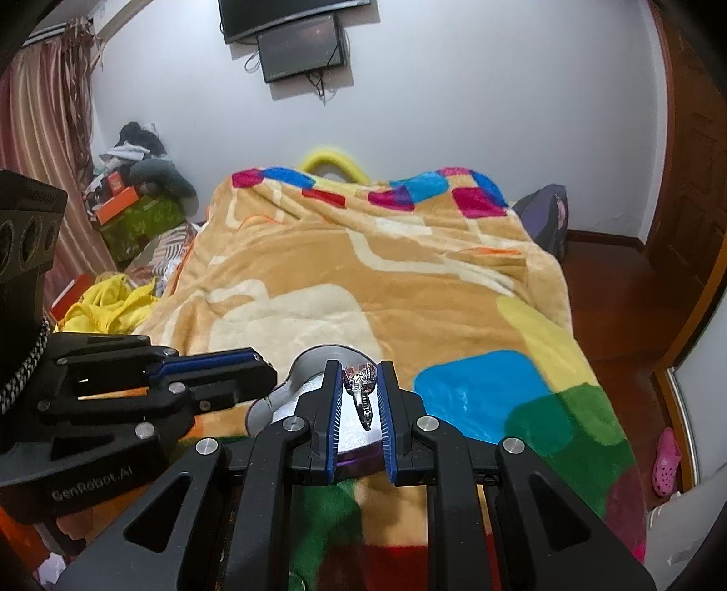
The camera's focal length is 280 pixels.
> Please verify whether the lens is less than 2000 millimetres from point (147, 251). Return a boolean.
true
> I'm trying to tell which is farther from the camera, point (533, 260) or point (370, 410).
point (533, 260)
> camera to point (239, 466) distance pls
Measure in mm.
63
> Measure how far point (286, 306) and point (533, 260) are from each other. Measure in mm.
387
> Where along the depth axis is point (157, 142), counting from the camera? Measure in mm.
1228
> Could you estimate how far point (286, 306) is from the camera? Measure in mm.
300
